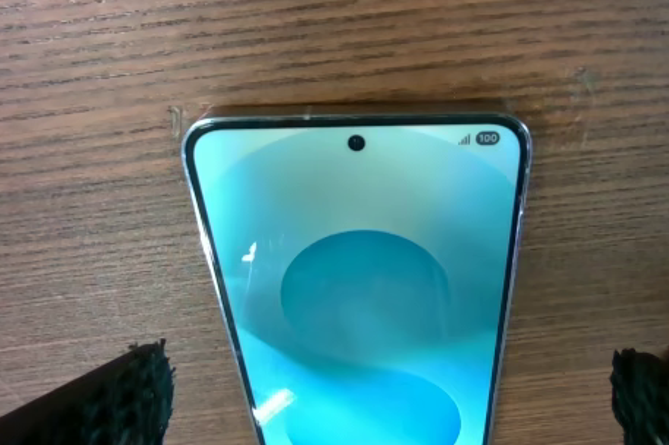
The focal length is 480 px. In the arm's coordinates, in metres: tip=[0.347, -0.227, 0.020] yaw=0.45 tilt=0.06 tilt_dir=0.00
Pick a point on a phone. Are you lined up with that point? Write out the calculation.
Phone: at (360, 205)
Going straight down, the gripper lands at: (393, 299)
Gap right in the image: about -0.007 m
Gap up in the image: about 0.027 m
Image right, in the arm's axes = (cos(yaw), sin(yaw)) = (cos(0.45), sin(0.45)) = (0.900, 0.435)
Image up, in the arm's axes = (-sin(yaw), cos(yaw)) = (-0.435, 0.900)
Move = gap right * image right + gap up * image up = -0.007 * (0.900, 0.435) + 0.027 * (-0.435, 0.900) = (-0.018, 0.021) m
Target = tip + move = (0.347, -0.227) + (-0.018, 0.021) = (0.329, -0.206) m
Distance to move = sqrt((-0.018)^2 + 0.021^2) = 0.028 m
Lined up (within 0.02 m)? 0.028 >= 0.02, so no
